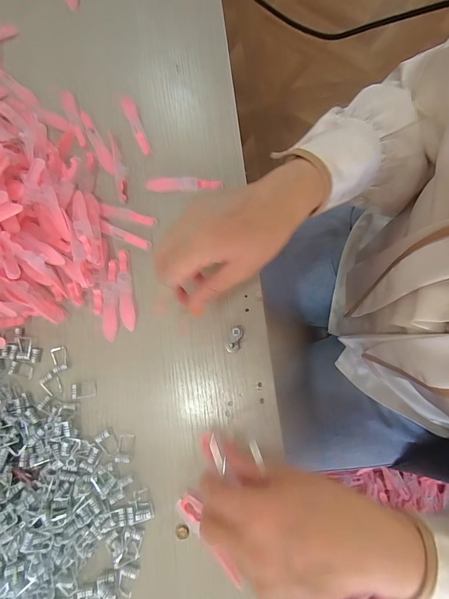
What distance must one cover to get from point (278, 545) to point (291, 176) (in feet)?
0.832

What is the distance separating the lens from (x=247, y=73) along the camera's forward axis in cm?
120.4

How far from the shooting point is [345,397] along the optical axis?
0.458m

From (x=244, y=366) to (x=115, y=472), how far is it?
0.481ft

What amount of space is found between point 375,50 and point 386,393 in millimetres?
1240

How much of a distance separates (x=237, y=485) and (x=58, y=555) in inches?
6.87

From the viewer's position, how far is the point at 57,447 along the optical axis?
1.002 feet

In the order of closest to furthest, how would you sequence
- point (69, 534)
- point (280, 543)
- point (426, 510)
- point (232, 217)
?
point (280, 543)
point (232, 217)
point (69, 534)
point (426, 510)

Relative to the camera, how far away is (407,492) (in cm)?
68.0

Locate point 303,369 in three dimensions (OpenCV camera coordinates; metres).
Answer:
(0.118, 0.105, 0.488)

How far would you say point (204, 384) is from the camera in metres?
0.306

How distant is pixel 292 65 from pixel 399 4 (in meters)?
0.473

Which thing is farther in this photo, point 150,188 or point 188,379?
point 150,188

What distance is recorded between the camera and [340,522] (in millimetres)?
203

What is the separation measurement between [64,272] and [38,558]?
0.789 feet

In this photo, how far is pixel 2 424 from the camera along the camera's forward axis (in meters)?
0.305

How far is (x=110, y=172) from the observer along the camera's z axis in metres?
0.356

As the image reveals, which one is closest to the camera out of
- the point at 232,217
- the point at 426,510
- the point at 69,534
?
the point at 232,217

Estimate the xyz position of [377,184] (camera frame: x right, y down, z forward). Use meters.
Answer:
(0.153, -0.115, 0.320)

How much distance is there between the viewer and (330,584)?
0.197 meters

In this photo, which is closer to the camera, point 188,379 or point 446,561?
point 446,561

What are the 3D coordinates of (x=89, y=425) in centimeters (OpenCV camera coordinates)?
(-12.3, 11.5, 31.2)

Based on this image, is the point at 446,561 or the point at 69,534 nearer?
the point at 446,561
